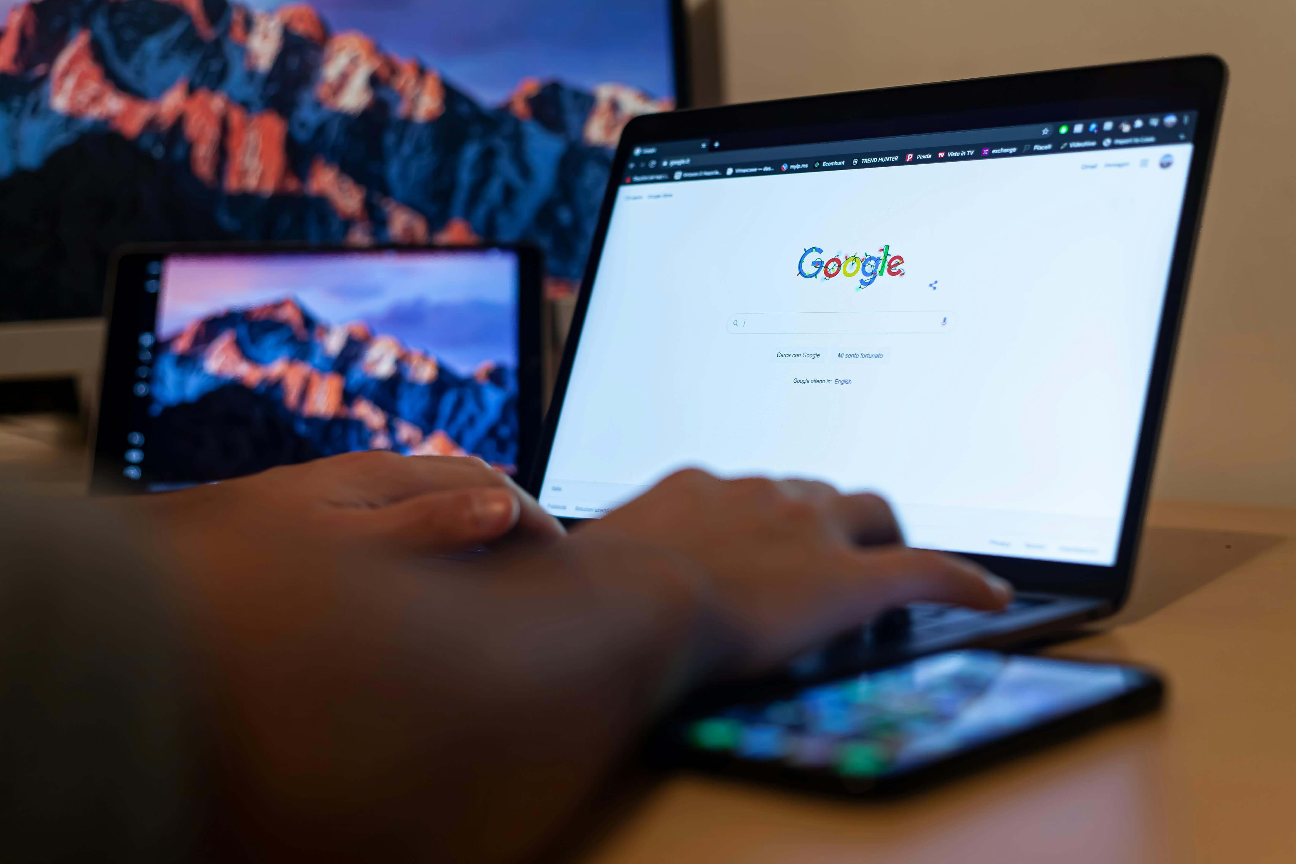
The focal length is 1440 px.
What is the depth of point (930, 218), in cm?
62.4
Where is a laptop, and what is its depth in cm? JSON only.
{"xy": [903, 321], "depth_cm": 61.5}
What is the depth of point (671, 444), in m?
0.66
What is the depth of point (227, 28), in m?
1.00
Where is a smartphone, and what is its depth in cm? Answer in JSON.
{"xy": [910, 720], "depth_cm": 39.6}
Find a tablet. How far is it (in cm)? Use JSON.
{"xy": [312, 358], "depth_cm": 90.3}
